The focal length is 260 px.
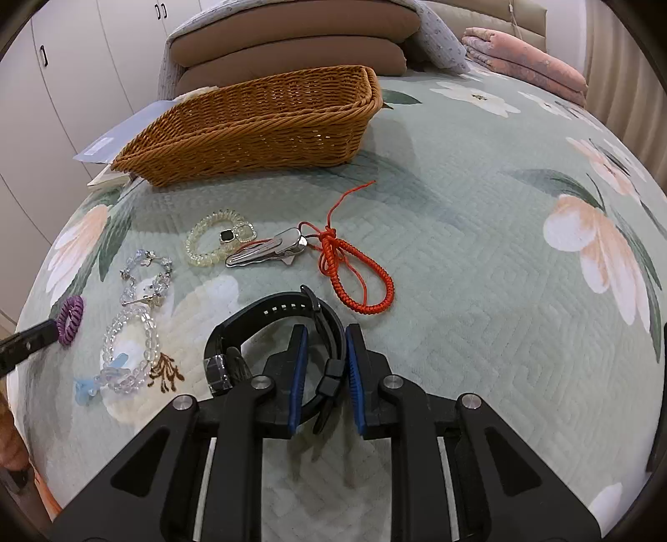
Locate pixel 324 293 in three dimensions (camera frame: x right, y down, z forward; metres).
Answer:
(-0.001, 0.015, 0.145)

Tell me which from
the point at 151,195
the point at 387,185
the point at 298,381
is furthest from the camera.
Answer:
the point at 151,195

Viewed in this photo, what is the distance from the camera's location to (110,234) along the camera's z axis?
0.694 ft

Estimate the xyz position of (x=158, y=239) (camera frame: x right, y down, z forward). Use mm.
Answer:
(-146, -24, 191)

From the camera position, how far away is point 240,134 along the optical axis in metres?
0.162

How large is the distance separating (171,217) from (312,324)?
172mm

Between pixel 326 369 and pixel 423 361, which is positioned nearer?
pixel 326 369

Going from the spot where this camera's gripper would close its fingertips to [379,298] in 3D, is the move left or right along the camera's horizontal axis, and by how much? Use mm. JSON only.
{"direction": "right", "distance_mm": 28}

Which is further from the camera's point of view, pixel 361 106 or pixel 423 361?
pixel 361 106

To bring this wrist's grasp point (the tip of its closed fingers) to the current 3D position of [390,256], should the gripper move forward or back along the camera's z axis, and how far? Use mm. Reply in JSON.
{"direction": "forward", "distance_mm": 25}

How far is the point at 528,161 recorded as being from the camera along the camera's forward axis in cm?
21.3

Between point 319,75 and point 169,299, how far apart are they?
11.98 inches

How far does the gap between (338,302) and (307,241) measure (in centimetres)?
4.8

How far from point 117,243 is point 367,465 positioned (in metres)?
0.280

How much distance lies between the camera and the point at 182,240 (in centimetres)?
18.6

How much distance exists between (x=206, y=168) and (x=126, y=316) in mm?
153

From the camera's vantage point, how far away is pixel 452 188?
0.188 m

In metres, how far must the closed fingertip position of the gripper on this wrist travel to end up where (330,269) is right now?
0.037

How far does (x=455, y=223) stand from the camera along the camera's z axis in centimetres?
16.5

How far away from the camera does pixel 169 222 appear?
0.667 ft

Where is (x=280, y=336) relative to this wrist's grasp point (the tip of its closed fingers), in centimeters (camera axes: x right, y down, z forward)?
(-2.5, 0.0, 0.3)

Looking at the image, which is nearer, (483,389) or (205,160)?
(483,389)

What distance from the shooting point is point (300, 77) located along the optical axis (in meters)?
0.265

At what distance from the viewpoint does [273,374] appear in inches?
3.28

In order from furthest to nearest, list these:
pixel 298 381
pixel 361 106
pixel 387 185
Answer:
pixel 387 185 > pixel 361 106 > pixel 298 381

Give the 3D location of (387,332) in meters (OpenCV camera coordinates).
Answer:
(0.032, 0.034, 0.127)

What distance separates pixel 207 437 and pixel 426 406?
0.066 m
